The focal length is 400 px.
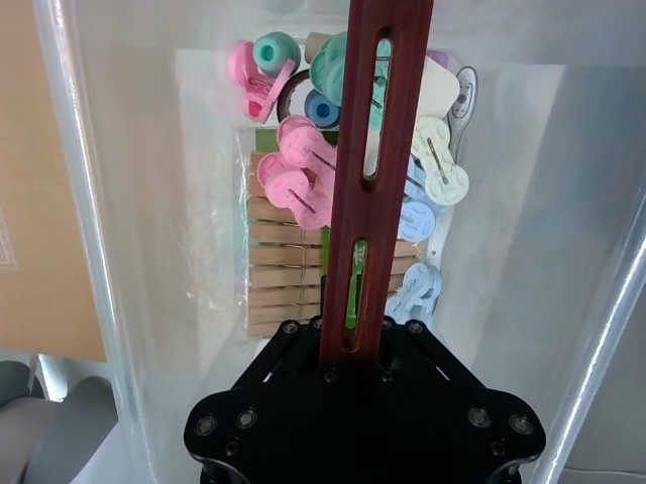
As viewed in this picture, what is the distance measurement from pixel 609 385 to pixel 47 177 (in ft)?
4.24

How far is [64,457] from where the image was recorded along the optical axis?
0.50 m

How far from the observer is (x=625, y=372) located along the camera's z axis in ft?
3.30

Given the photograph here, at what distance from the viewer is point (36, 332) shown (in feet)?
1.67

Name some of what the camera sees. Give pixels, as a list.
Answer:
- pegs (289, 292)
- slotted handle (373, 151)

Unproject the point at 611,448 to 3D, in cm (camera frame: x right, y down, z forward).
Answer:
(83.0, 58.9, 112.4)

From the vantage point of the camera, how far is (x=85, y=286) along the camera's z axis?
471 mm

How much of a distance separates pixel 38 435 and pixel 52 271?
249mm

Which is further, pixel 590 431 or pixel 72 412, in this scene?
pixel 590 431

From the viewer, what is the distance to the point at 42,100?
38.0cm

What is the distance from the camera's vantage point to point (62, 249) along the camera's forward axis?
0.45 meters

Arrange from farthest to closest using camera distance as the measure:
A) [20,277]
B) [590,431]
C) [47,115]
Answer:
1. [590,431]
2. [20,277]
3. [47,115]

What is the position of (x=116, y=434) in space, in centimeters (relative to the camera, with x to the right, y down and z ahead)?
(-28.2, 26.5, 54.2)

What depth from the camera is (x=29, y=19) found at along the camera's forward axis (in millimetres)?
349

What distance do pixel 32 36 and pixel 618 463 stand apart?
1607mm

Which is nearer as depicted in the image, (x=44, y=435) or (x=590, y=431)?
(x=44, y=435)

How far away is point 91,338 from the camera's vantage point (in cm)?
50.4

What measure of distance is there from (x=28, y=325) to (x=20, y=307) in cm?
2.8
